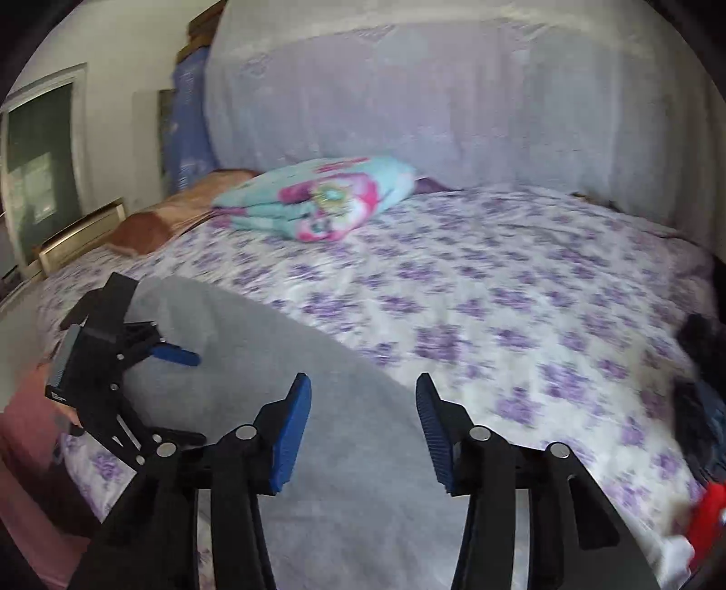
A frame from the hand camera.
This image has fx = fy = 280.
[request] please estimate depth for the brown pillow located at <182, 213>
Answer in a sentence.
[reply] Looking through the camera, the brown pillow located at <182, 213> is about 639 mm away.
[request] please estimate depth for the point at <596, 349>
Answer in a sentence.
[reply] Looking through the camera, the point at <596, 349> is about 287 mm away.
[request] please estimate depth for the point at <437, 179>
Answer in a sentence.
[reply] Looking through the camera, the point at <437, 179> is about 760 mm away.
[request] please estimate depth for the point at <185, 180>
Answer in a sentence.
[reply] Looking through the camera, the point at <185, 180> is about 1184 mm away.
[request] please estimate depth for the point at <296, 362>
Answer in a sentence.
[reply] Looking through the camera, the point at <296, 362> is about 271 mm away.
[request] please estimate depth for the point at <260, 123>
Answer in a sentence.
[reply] Looking through the camera, the point at <260, 123> is about 832 mm away.
